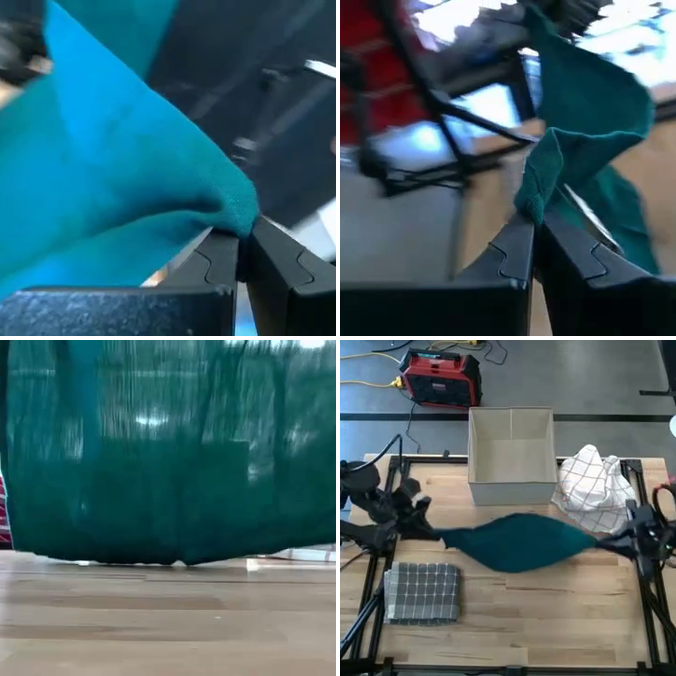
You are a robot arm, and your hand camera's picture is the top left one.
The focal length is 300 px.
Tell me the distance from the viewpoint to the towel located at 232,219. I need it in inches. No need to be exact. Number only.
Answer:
4
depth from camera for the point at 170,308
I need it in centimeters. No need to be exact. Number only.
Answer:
3
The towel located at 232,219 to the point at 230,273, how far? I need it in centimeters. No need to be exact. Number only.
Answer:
3
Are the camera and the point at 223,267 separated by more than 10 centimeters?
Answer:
no
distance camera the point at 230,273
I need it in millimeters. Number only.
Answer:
61
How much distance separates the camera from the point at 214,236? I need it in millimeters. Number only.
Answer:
80
